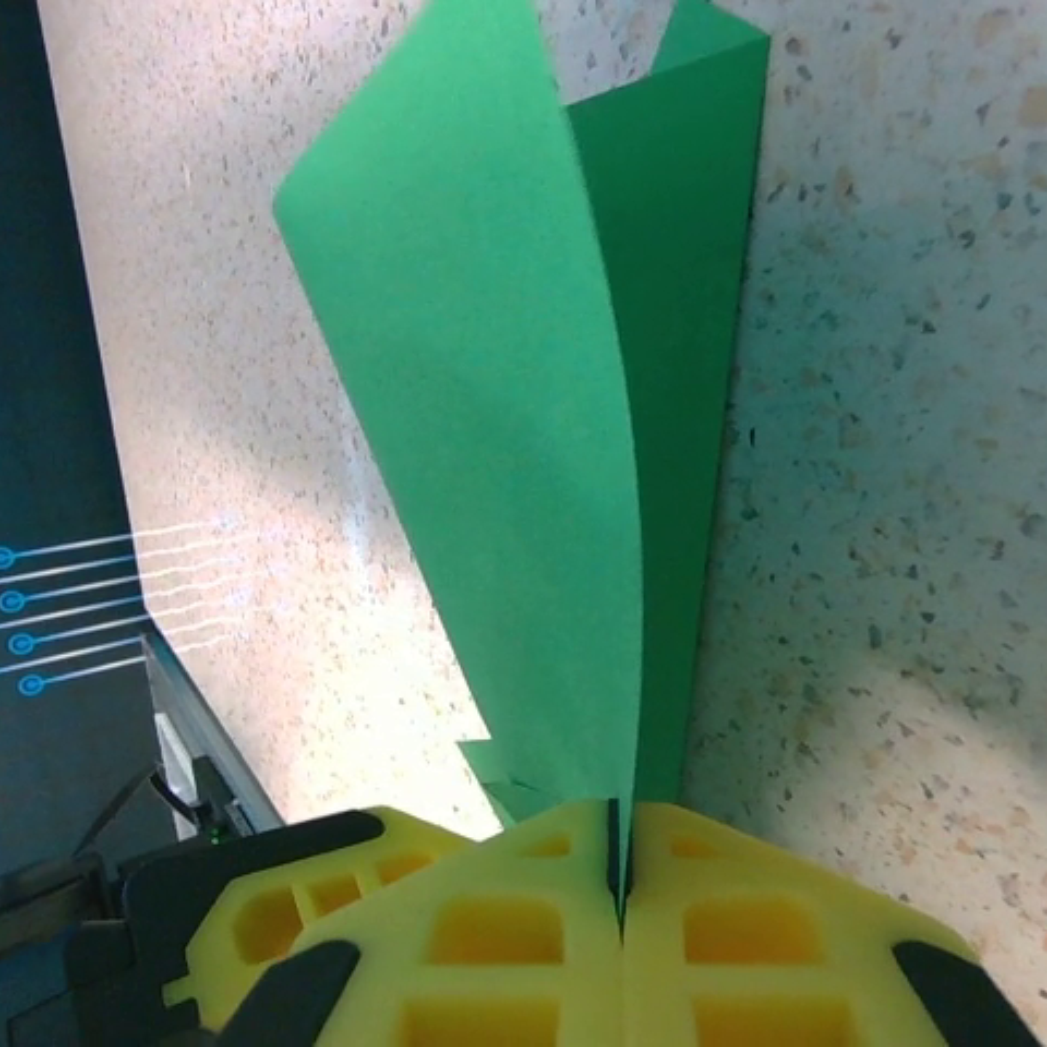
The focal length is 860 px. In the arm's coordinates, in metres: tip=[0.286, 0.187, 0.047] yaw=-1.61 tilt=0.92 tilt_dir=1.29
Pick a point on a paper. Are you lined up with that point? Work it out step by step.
Paper: pixel (518, 267)
Where the gripper would land if it went straight down: (862, 730)
Error right in the picture ≈ -0.033 m
Error up in the picture ≈ 0.063 m
Picture right, in the arm's axes = (cos(yaw), sin(yaw)) = (cos(-1.61), sin(-1.61)) = (-0.039, -0.999)
Picture up, in the arm's axes = (-sin(yaw), cos(yaw)) = (0.999, -0.039)
Move = error right × picture right + error up × picture up = -0.033 × (-0.039, -0.999) + 0.063 × (0.999, -0.039) = (0.064, 0.031) m
Goal = tip + move = (0.286, 0.187) + (0.064, 0.031) = (0.350, 0.218) m
Length of the move = √(0.064² + 0.031²) = 0.071 m
Lined up (within 0.02 m)? 0.071 ≥ 0.02, so no
